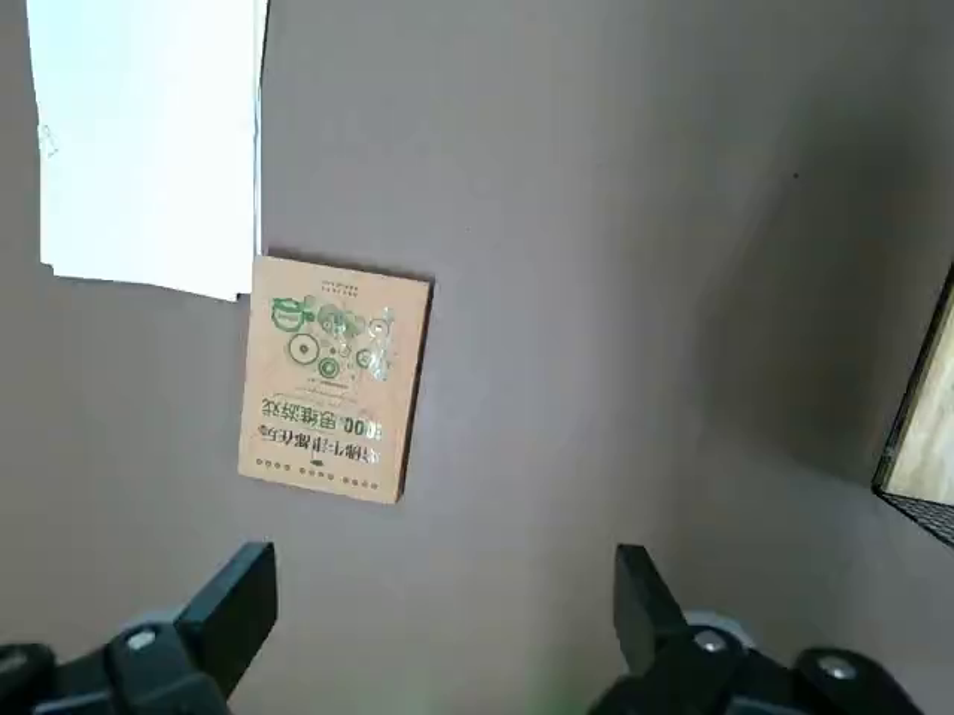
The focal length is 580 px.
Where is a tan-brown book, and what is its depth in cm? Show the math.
Location: (336, 334)
Edge pixels: (312, 489), (343, 270)
Span in the image = √((343 − 312)² + (489 − 270)²) = 221 px
Actual span ≈ 23.1 cm
Distance = focal length × actual span ÷ span in the image = 580 × 23.1 ÷ 221 = 60.6 cm
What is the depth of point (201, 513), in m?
0.634
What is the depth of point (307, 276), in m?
0.559
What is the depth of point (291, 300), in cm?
56.5
